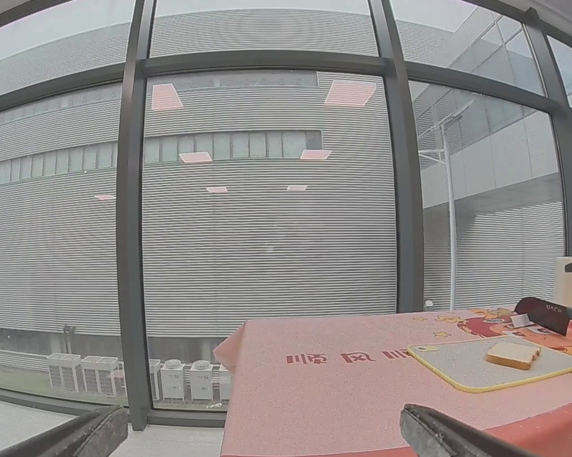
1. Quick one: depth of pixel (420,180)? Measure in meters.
1.5 metres
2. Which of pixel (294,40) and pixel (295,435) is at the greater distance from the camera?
pixel (294,40)
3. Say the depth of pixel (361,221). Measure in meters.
1.6 metres
